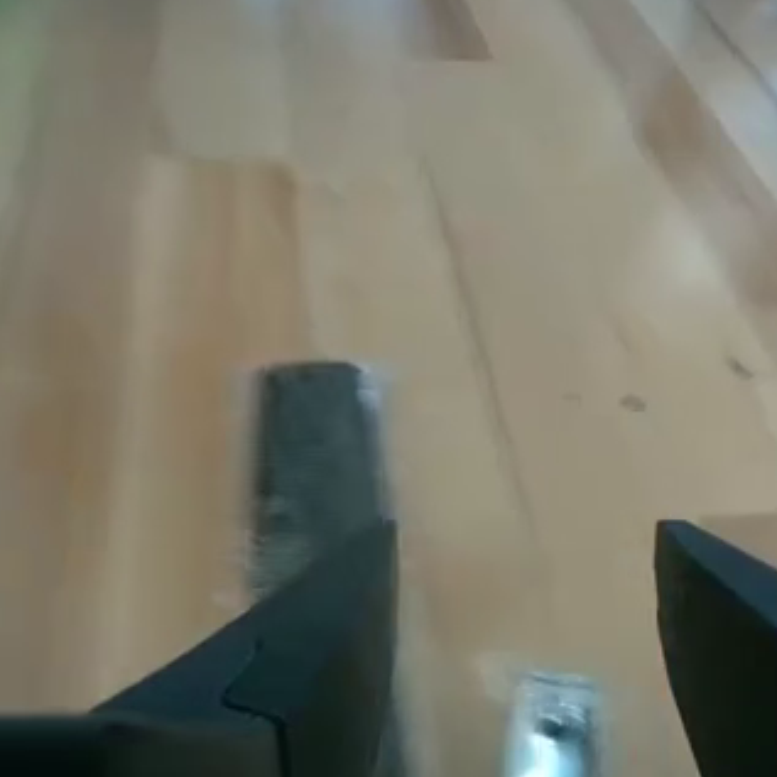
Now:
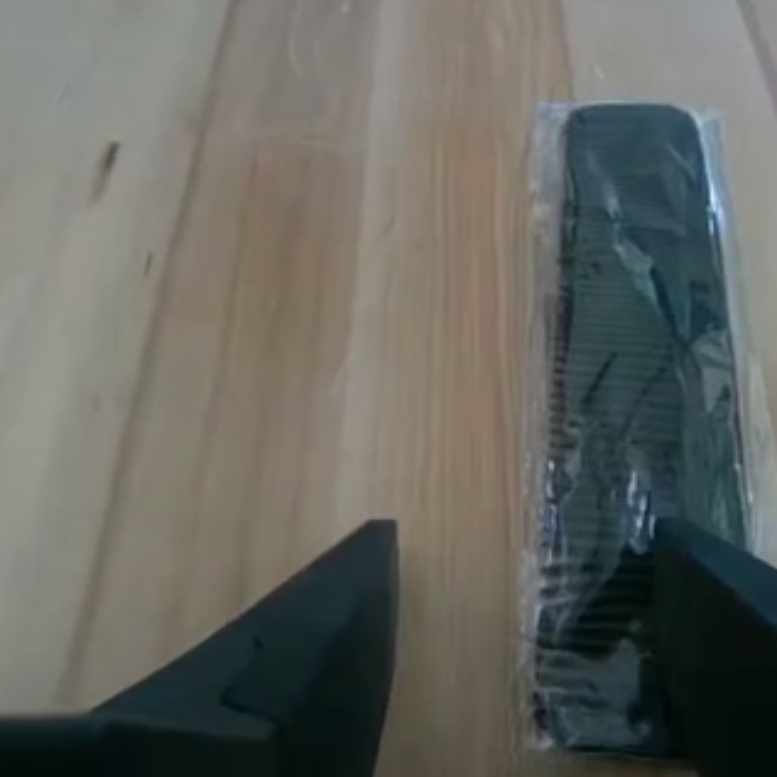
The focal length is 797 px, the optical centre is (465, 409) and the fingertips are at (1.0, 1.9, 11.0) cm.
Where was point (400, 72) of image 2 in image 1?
[158, 314]
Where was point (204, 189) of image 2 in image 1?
out of view
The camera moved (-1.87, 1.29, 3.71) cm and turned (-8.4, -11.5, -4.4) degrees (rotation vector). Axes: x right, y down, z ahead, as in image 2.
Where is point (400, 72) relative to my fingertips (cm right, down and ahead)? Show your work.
Same point in image 1: (158, 314)
Lens distortion: small
Corrected for the turn = (158, 314) rotated by (8.4, 11.5, 4.4) degrees = (337, 184)
Parallax in y = 184 - 72 = 112 px
Pixels from centre = 184 - 409 = -225 px
Depth = (focal length * move down - pixels from centre * move ahead) / parallax = (797 * 1.29 - (-225) * 3.71) / 112 = (1028.13 - (-834.75)) / 112 = 1862.88 / 112 = 16.6 cm
Right of the camera = (x - centre x) * depth / focal length = (400 - 465) * 16.6 / 797 = -1.4 cm
Down from the camera = (y - centre y) * depth / focal length = (72 - 409) * 16.6 / 797 = -7.0 cm
From the fingertips = (right, down, depth) - fingertips = (-1.4, -7.0, 16.6) - (1.0, 1.9, 11.0) = (-2.4, -8.9, 5.6) cm
Would the fingertips close on that exact spot? no
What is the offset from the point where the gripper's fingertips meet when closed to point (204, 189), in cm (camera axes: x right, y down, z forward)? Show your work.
Same point in image 1: out of view, so can't triangulate
Depth: about 14.1 cm
Right of the camera = (x - centre x) * depth / focal length = (204 - 465) * 14.1 / 797 = -4.6 cm
Down from the camera = (y - centre y) * depth / focal length = (189 - 409) * 14.1 / 797 = -3.9 cm
From the fingertips = (right, down, depth) - fingertips = (-4.6, -3.9, 14.1) - (1.0, 1.9, 11.0) = (-5.6, -5.8, 3.1) cm
Would the fingertips close on that exact spot? no
